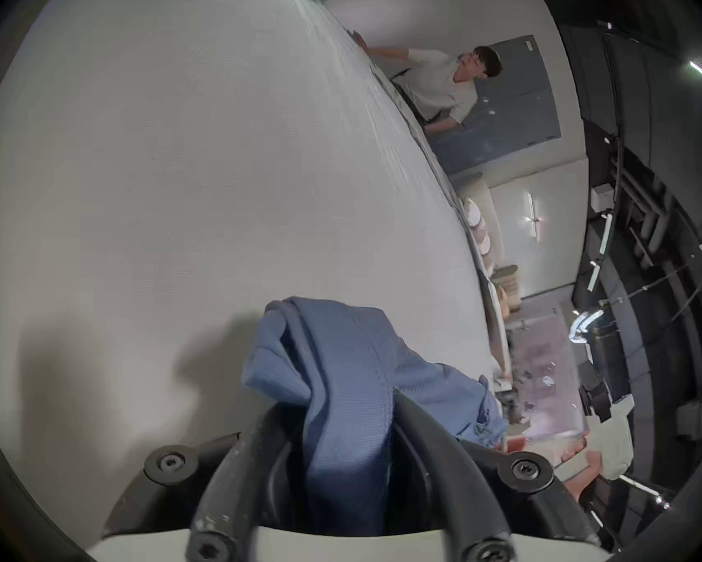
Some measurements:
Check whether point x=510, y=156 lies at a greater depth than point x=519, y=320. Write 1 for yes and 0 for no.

0

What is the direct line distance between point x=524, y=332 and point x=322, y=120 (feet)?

24.8

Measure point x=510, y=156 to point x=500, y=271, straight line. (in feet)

8.2

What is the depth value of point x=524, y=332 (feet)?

18.1

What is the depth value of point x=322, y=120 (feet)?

0.7

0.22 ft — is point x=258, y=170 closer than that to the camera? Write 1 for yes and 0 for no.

0

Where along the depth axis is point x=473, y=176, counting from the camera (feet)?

8.7

